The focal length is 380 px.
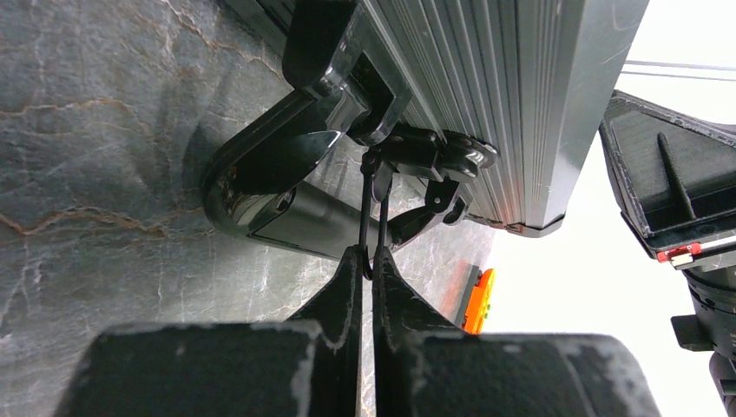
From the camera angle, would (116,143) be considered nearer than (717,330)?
Yes

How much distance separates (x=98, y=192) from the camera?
8.8 centimetres

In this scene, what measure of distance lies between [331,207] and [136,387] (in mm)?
103

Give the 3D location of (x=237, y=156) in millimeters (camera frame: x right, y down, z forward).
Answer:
(-35, -13, 95)

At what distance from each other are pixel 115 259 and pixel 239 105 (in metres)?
0.056

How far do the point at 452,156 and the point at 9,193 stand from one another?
0.117m

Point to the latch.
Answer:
(373, 252)

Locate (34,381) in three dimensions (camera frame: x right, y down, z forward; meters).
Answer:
(-0.078, 0.039, 0.085)

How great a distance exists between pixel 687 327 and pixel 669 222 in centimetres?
12.6

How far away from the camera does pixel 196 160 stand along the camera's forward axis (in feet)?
0.357

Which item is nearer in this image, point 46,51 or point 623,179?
point 46,51

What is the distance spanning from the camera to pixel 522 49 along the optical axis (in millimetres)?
74

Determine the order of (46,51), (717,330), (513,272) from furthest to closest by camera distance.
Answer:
(513,272) > (717,330) > (46,51)

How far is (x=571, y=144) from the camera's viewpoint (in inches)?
4.59

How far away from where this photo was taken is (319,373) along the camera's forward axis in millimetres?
37

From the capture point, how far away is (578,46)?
68mm

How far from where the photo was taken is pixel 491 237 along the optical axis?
71.1 cm

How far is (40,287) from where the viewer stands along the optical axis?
0.268 ft
